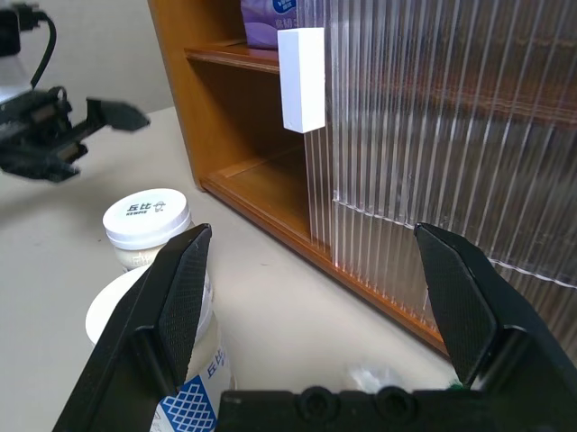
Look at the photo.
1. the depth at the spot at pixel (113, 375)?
6.0 cm
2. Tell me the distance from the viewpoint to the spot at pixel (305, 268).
30.4 cm
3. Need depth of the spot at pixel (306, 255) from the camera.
29.4 cm
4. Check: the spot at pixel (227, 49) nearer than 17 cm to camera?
no
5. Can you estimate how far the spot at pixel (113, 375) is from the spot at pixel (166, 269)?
2.5 cm
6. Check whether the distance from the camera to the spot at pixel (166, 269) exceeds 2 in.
yes
